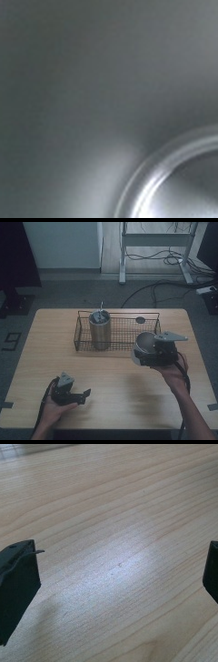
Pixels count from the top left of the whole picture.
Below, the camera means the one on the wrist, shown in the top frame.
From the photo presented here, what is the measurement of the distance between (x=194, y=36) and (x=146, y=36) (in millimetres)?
12

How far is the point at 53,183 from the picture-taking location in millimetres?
93

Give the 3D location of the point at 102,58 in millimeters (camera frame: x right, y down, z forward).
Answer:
(-1, -10, 99)

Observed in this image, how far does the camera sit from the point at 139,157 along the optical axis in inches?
4.72

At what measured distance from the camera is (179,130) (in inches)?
4.90

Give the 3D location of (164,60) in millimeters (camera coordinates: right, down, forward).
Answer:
(13, -11, 107)

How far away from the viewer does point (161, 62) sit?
0.351 ft

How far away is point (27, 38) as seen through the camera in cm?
8.3

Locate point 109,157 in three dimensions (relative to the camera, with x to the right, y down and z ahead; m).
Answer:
(0.001, 0.011, 0.109)

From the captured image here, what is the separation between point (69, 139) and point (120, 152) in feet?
0.060

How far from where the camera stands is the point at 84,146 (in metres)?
0.102

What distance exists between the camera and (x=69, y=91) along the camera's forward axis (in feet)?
0.314

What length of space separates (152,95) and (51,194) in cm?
3.4

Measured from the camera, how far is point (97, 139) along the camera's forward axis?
0.344 feet

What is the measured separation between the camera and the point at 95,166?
10.6 centimetres
